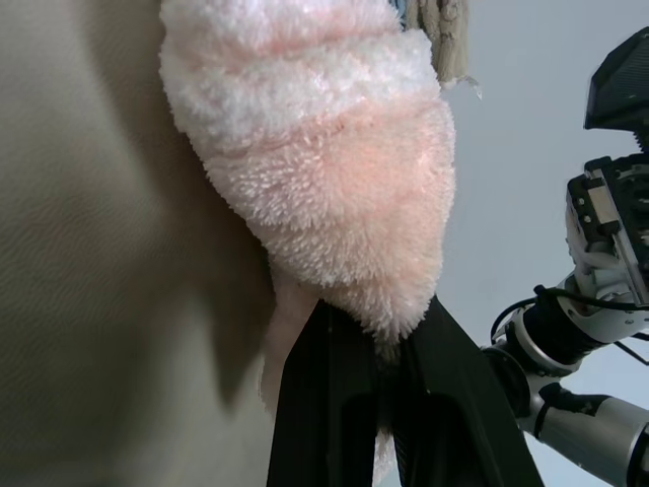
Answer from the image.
[request] How far is the pink terry @ (326, 174) from where the picture was taken (cm)? Format: JSON
[reply] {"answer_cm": 6}
[request] The pink terry @ (326, 174) and pixel (157, 229): distance (cm)? Format: JSON
[reply] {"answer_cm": 4}
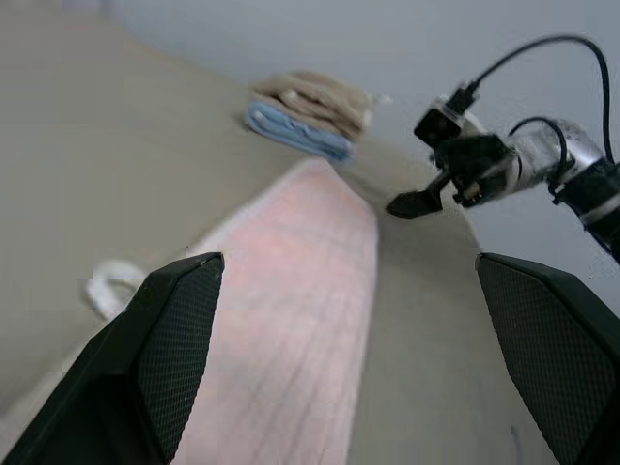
[request] How far is the towel @ (301, 292) from where the picture was taken (cm)? Format: JSON
[reply] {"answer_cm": 25}
[request] The towel @ (301, 292) and pixel (568, 383): distance (cm)? Format: JSON
[reply] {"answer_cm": 19}
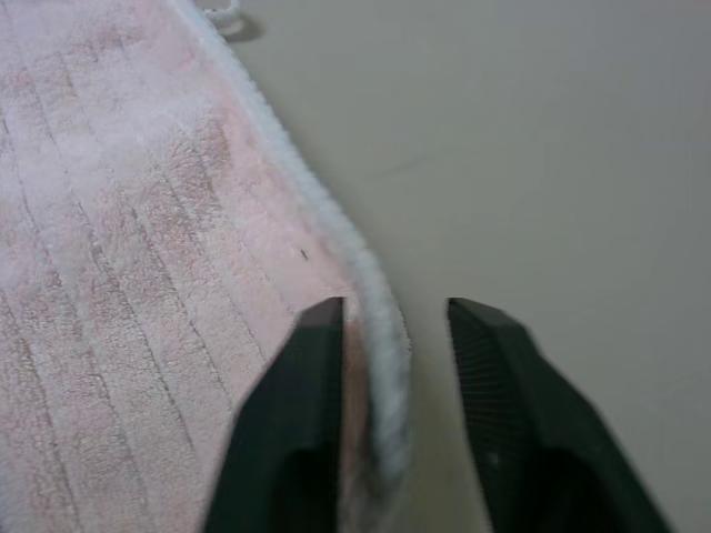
[request] How far is pixel (98, 307) from where the picture was taken (cm)? Format: JSON
[reply] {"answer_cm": 11}
[request] Pixel (98, 307) and the white edging @ (373, 323): distance (cm)? Format: JSON
[reply] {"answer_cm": 7}
